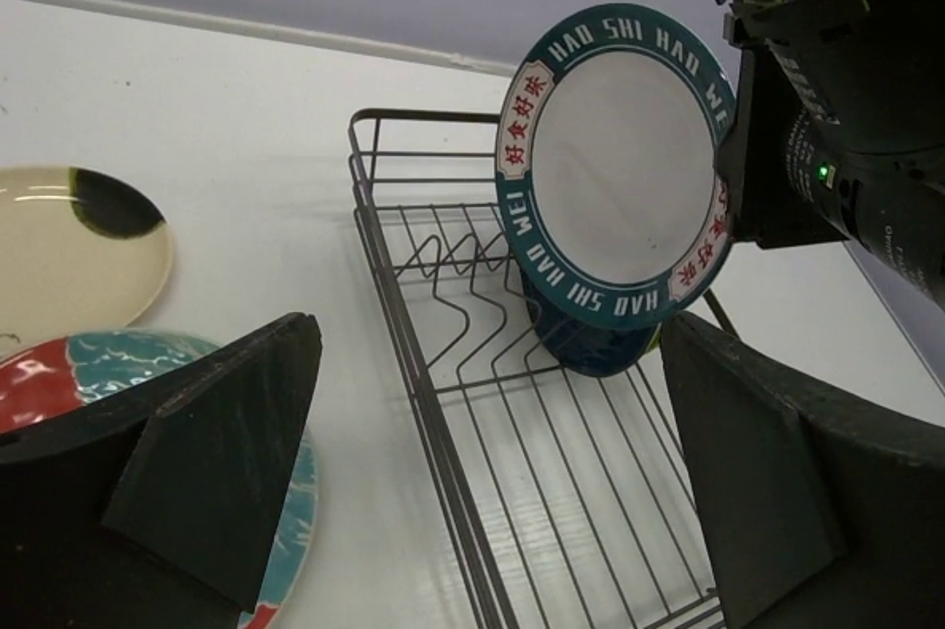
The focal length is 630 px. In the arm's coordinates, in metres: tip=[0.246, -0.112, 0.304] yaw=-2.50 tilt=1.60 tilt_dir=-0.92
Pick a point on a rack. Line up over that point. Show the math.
Rack: pixel (558, 468)
Going straight down, the gripper lands at: (312, 591)
Offset right in the image ≈ 0.158 m
Offset up in the image ≈ 0.093 m
Image right, in the arm's axes = (cos(yaw), sin(yaw)) = (cos(-2.50), sin(-2.50)) = (-0.801, -0.598)
Image up, in the arm's axes = (-sin(yaw), cos(yaw)) = (0.598, -0.801)
Move = offset right × image right + offset up × image up = 0.158 × (-0.801, -0.598) + 0.093 × (0.598, -0.801) = (-0.071, -0.169) m
New position = tip + move = (0.246, -0.112) + (-0.071, -0.169) = (0.175, -0.281) m
Length of the move = √((-0.071)² + (-0.169)²) = 0.183 m
Already lined up (within 0.02 m)? 0.183 ≥ 0.02, so no
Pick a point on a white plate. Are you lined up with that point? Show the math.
White plate: pixel (617, 110)
Going straight down, the gripper lands at: (312, 591)
Offset right in the image ≈ 0.108 m
Offset up in the image ≈ 0.239 m
Image right, in the arm's axes = (cos(yaw), sin(yaw)) = (cos(-2.50), sin(-2.50)) = (-0.801, -0.598)
Image up, in the arm's axes = (-sin(yaw), cos(yaw)) = (0.598, -0.801)
Move = offset right × image right + offset up × image up = 0.108 × (-0.801, -0.598) + 0.239 × (0.598, -0.801) = (0.056, -0.256) m
New position = tip + move = (0.246, -0.112) + (0.056, -0.256) = (0.302, -0.368) m
Length of the move = √(0.056² + (-0.256)²) = 0.262 m
Lined up (within 0.02 m)? 0.262 ≥ 0.02, so no
